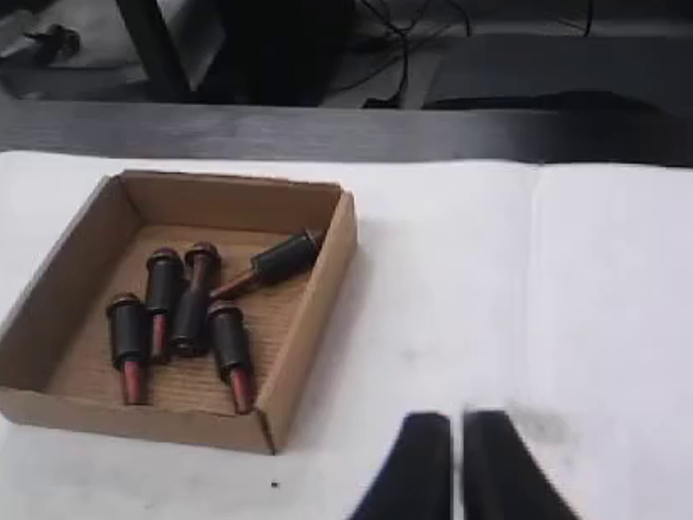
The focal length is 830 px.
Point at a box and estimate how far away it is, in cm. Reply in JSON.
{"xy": [132, 412], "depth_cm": 39.7}
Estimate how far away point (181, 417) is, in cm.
39.3
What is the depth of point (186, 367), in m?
0.448
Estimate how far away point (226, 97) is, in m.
1.811
